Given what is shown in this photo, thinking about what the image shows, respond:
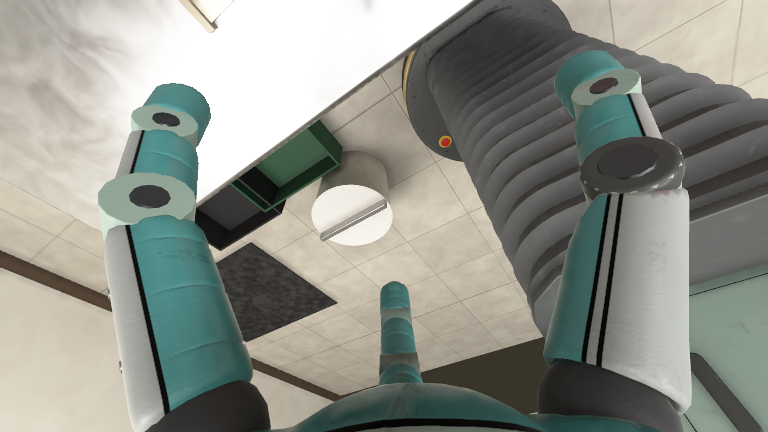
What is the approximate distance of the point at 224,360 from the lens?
5.1 centimetres

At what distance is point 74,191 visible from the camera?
0.455 meters

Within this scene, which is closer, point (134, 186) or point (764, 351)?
point (134, 186)

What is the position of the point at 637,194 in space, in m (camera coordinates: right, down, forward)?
(0.051, -0.004, 0.059)

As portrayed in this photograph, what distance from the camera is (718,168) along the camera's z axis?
26.1 centimetres

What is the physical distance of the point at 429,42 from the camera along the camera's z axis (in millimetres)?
876

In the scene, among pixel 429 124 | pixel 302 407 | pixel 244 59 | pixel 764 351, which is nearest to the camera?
pixel 764 351

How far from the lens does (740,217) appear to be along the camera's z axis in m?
0.235

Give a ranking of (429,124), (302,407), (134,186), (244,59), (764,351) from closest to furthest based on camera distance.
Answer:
(134,186)
(764,351)
(244,59)
(429,124)
(302,407)

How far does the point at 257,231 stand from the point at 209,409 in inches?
70.67

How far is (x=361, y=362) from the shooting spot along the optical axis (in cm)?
290.3

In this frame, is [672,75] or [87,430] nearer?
[672,75]

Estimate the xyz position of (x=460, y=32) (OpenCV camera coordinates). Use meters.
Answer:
(0.224, -0.537, 0.861)

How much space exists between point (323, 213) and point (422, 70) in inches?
26.02

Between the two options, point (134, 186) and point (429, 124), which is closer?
point (134, 186)

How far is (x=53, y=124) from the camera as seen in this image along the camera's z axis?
38.5 centimetres

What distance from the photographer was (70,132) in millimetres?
393

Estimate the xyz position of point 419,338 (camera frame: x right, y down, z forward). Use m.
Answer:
(0.316, 1.091, 2.617)

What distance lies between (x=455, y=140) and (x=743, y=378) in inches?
20.00

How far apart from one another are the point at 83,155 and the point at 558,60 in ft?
2.437

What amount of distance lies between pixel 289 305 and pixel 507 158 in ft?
6.882

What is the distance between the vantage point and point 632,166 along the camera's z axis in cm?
6.3

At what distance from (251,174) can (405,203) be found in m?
0.776
